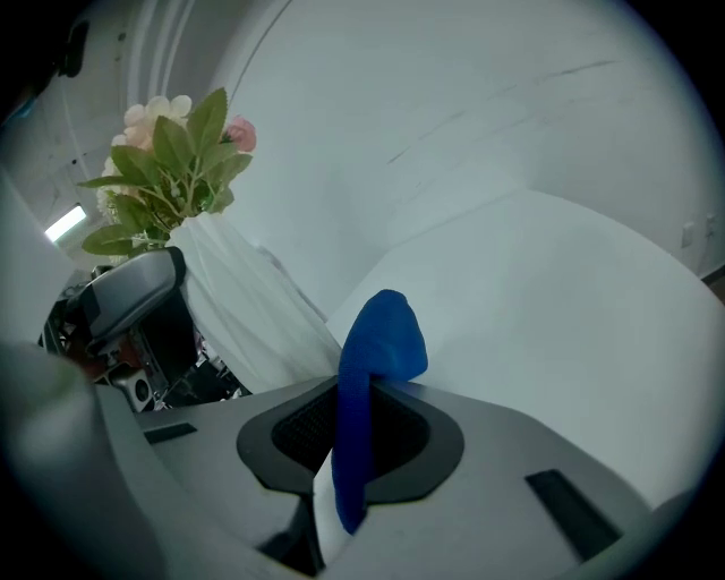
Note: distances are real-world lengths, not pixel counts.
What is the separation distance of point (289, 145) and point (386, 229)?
26.63 inches

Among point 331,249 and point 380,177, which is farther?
point 331,249

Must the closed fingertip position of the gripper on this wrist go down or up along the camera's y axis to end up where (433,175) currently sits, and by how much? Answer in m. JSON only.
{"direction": "up", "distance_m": 0.470}

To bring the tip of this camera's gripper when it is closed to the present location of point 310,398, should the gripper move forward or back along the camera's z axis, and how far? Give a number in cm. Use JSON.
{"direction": "back", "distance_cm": 3.4}

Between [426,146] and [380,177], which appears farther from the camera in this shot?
[380,177]

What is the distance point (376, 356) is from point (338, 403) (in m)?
0.036

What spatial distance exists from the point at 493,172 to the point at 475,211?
5.81 inches

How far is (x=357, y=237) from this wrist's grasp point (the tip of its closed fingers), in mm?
792

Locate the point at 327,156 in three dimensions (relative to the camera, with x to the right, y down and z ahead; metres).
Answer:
(-0.149, -0.605, 0.647)

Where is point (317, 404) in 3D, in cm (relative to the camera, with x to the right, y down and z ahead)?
(-2.1, 5.5, 7.3)

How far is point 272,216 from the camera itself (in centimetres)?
105.1

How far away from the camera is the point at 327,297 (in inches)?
49.33

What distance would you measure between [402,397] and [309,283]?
1.283 meters

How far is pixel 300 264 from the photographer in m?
1.201

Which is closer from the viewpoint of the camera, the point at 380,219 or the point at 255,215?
the point at 380,219

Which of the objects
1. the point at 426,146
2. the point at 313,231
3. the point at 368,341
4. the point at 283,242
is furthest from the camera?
the point at 283,242

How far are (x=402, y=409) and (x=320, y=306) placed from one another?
1.373m

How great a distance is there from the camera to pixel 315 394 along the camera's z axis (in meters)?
0.076

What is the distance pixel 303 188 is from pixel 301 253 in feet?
1.428

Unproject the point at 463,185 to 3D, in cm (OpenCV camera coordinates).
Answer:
(35.7, -37.0, 48.7)

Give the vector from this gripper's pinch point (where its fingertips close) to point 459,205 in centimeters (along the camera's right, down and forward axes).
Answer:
(36.4, -36.5, 42.9)

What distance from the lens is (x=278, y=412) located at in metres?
0.058

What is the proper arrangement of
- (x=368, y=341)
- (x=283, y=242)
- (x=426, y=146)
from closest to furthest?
(x=368, y=341)
(x=426, y=146)
(x=283, y=242)

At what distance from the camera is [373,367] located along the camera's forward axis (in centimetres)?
9.5

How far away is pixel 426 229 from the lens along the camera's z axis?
25.43 inches

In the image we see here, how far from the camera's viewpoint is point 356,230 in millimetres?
809

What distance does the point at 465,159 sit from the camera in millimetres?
435
